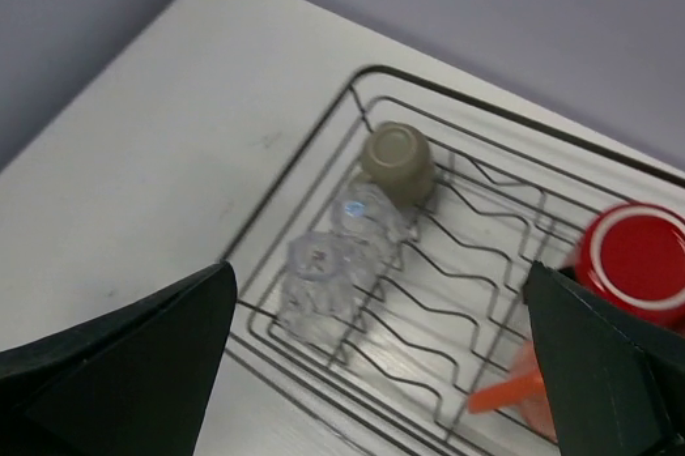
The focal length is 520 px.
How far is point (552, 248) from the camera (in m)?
0.456
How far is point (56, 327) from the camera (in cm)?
48.6
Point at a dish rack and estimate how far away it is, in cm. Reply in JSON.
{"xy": [437, 332], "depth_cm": 44.0}
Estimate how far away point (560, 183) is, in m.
0.482
